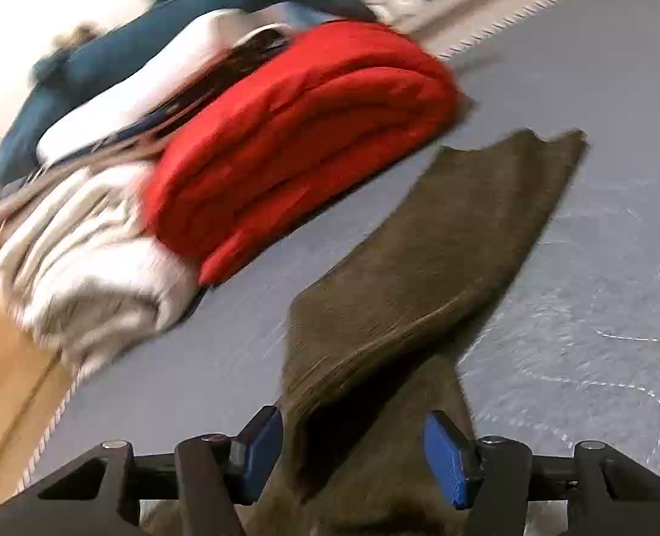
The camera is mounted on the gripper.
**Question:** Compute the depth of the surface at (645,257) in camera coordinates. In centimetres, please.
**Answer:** 25.0 centimetres

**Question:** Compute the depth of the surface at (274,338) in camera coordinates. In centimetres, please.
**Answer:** 52.4 centimetres

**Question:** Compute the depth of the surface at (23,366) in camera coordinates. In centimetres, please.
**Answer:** 98.9 centimetres

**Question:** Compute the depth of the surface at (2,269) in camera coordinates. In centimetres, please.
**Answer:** 96.3 centimetres

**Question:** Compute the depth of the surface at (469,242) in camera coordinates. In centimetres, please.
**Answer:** 38.0 centimetres

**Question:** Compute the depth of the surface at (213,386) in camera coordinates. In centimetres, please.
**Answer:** 54.2 centimetres

